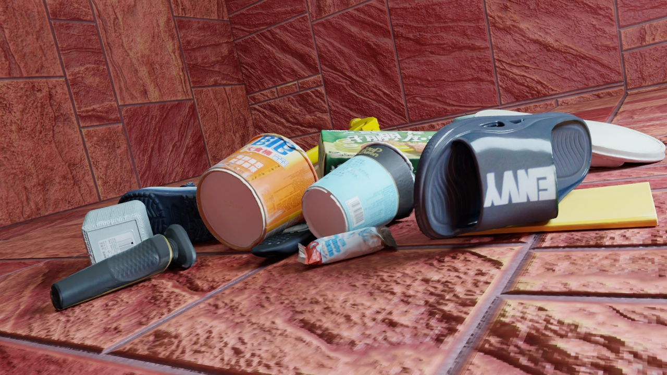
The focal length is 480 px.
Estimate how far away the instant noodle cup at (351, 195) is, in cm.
59.0
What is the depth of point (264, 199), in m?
0.612
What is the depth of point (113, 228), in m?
0.657
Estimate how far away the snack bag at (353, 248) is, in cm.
51.1
